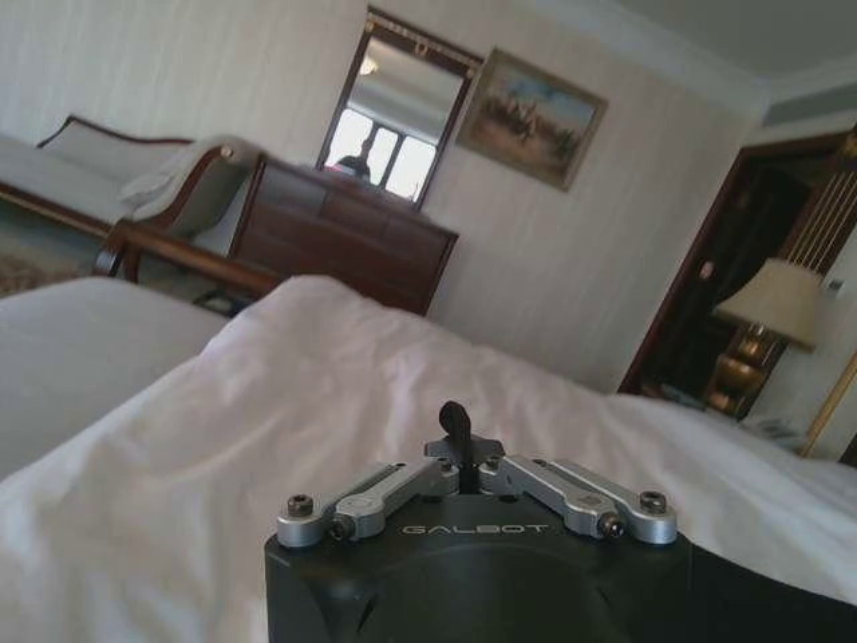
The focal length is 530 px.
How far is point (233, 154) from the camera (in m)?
2.56
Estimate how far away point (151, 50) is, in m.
3.08
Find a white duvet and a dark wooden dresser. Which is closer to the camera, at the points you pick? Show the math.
White duvet: pixel (135, 529), depth ≈ 36.2 cm
Dark wooden dresser: pixel (311, 221), depth ≈ 290.6 cm
Comparison: 36.2 < 290.6
Answer: white duvet
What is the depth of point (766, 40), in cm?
293.4
